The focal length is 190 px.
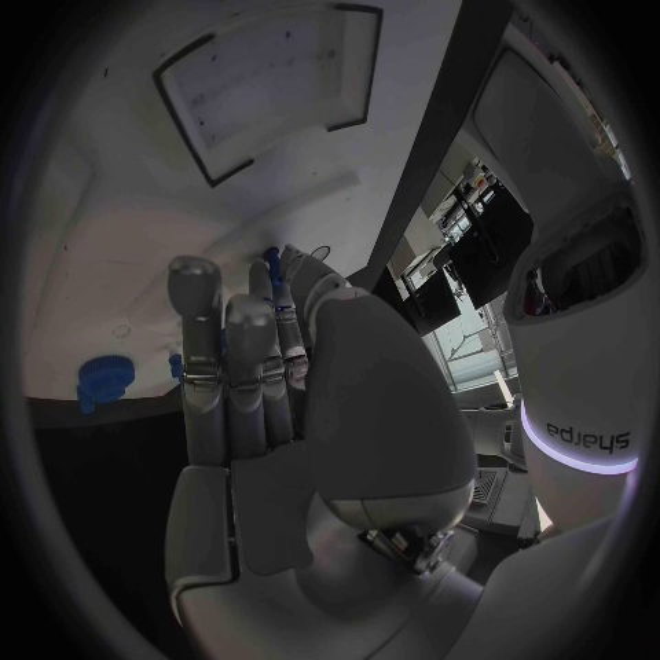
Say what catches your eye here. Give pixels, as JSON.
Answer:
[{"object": "board", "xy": [110, 234]}]

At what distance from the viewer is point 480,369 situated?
285.1cm

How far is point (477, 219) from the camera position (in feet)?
2.21

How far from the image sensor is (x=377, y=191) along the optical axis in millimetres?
137

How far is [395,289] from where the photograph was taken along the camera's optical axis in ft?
4.57

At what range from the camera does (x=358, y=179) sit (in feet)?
0.38

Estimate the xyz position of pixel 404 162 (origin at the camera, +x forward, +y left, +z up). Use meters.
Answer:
(0.119, -0.064, 0.108)

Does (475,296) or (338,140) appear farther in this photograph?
(475,296)

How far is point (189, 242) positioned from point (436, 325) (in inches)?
63.95

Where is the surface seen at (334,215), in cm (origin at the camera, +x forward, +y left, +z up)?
(12.9, -0.7, 6.9)

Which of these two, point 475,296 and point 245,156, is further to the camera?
point 475,296

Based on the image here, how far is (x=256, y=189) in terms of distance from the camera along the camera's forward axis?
8.4 centimetres

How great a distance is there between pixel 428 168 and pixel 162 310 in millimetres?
251

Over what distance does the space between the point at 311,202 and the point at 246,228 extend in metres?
0.04

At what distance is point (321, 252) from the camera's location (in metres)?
0.16

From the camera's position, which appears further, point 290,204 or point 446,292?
point 446,292

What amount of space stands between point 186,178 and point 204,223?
26mm

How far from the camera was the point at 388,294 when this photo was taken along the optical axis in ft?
4.58
